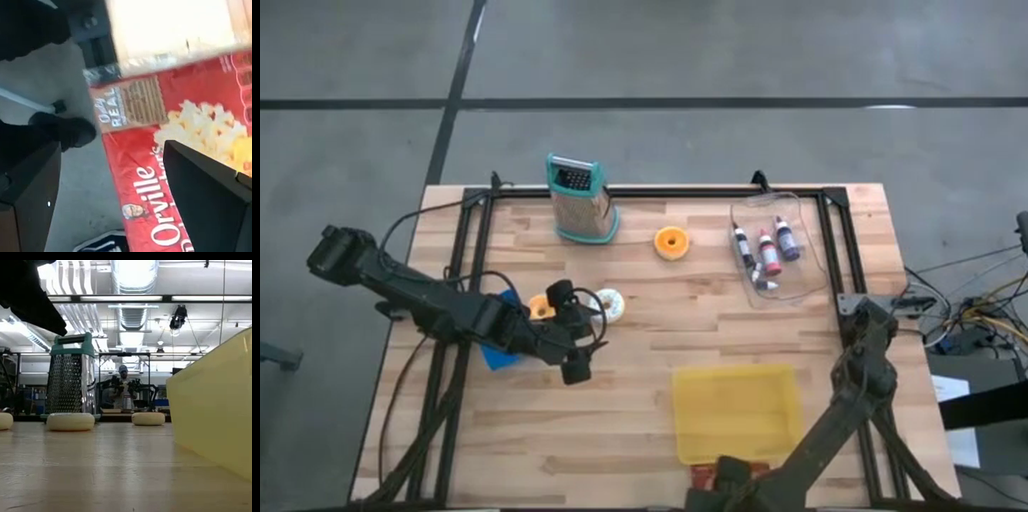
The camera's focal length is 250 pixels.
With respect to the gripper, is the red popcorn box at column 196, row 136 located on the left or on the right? right
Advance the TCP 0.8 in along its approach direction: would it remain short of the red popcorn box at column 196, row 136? yes
